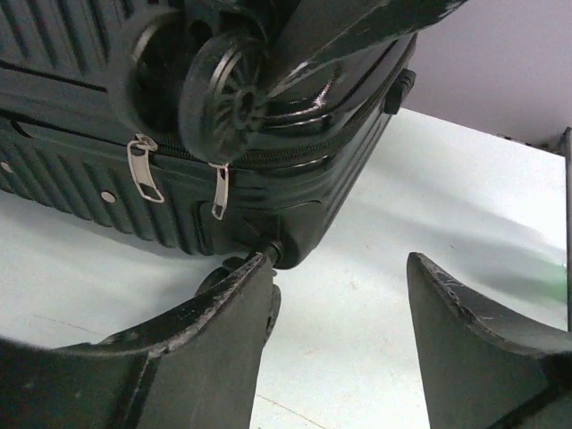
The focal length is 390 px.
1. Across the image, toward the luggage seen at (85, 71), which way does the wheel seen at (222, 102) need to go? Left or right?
left
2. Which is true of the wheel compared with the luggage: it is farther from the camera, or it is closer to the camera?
closer
